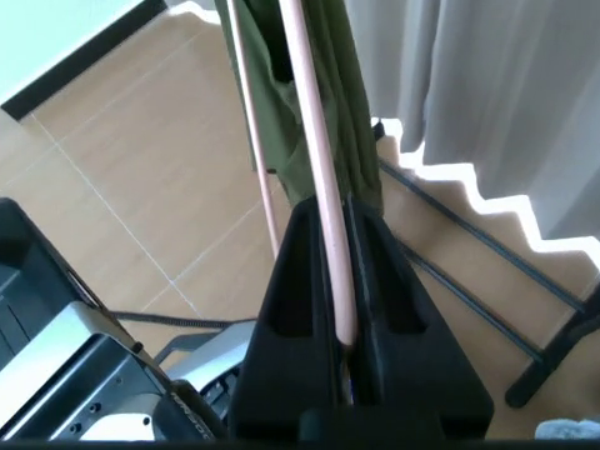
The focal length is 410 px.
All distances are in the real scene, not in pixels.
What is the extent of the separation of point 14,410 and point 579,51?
0.82 m

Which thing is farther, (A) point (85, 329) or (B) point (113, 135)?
(B) point (113, 135)

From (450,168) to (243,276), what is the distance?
24.80 inches

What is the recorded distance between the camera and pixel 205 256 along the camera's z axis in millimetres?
1172

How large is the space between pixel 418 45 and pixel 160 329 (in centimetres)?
94.4

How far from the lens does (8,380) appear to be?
39.8 centimetres

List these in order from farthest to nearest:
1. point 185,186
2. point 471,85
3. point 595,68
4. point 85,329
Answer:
point 185,186 → point 471,85 → point 595,68 → point 85,329

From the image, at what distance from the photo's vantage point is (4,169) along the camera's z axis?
1484 mm

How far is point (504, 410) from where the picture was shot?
0.87 m

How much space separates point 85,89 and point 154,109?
344mm

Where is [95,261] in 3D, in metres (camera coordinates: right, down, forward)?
(-0.624, 0.113, 1.244)

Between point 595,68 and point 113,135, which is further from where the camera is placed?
point 113,135

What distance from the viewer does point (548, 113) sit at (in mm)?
700

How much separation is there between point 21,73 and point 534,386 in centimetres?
187.7

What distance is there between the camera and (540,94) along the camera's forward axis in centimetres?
69.0

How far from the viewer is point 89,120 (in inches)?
58.63

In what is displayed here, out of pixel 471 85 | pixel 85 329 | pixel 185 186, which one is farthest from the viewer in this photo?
pixel 185 186

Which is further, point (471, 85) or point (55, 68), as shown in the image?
point (55, 68)

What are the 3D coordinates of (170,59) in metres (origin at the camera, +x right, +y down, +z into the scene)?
(-0.485, -0.623, 1.528)

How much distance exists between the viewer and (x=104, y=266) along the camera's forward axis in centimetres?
123.1

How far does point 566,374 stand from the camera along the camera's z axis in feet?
2.83

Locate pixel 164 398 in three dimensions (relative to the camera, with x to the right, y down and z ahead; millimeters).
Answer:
(-125, 161, 375)

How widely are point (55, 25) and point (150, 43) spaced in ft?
1.07
